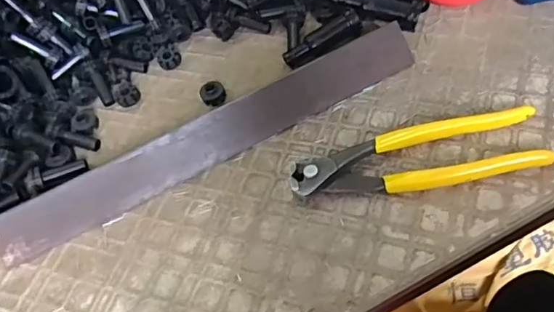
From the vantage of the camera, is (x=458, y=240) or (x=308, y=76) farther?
(x=308, y=76)

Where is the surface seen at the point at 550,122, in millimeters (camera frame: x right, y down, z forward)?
(186, -23, 354)

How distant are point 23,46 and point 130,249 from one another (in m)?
0.210

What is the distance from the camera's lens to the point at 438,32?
1.395 ft

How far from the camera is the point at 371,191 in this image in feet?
1.160

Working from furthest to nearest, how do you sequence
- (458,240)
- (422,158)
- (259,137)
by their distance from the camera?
(259,137) → (422,158) → (458,240)

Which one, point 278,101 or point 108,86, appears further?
point 108,86

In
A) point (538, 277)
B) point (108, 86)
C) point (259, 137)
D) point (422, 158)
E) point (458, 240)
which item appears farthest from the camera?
point (538, 277)

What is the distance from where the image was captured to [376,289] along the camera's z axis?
1.041 feet

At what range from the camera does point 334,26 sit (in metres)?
0.426

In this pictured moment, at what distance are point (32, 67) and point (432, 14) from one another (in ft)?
1.078

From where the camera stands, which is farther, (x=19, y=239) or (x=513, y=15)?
(x=513, y=15)

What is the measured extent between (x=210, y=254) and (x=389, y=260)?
113mm

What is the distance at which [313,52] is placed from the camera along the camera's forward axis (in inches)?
16.84

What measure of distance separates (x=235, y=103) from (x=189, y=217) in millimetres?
85

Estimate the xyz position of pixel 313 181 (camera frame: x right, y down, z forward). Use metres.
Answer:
(0.025, 0.016, 0.355)

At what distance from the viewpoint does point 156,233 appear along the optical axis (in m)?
0.373

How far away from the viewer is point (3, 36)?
1.480ft

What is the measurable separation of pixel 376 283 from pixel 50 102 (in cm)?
29.1

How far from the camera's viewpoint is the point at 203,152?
15.50 inches

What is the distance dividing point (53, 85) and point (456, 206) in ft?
1.086

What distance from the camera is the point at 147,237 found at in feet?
1.224

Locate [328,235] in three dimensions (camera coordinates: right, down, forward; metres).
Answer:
(0.033, 0.050, 0.344)
